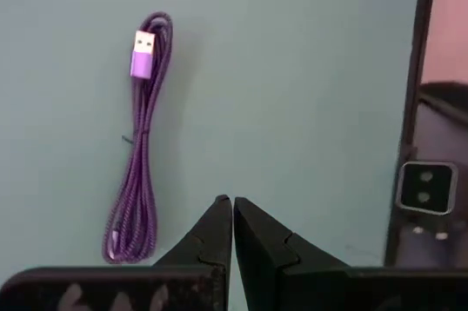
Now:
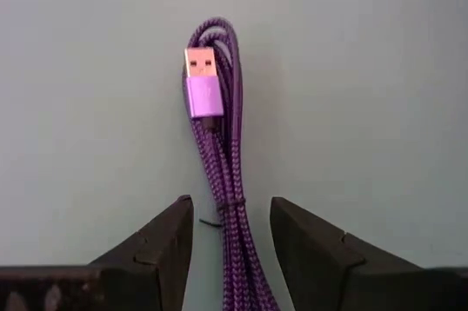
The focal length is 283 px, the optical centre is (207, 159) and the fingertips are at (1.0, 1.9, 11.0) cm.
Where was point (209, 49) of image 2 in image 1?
[152, 34]
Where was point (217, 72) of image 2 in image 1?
[154, 51]
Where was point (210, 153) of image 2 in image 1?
[136, 99]
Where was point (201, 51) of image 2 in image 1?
[146, 35]
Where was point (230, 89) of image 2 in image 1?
[159, 67]
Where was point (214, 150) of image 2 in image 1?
[139, 98]
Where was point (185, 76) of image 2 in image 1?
[133, 48]
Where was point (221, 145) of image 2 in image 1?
[144, 96]
